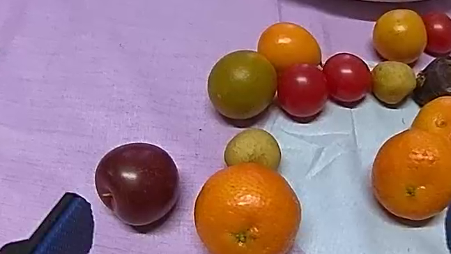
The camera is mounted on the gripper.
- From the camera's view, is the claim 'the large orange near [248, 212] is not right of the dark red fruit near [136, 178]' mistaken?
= yes
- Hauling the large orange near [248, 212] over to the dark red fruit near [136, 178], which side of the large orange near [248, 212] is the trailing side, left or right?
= right
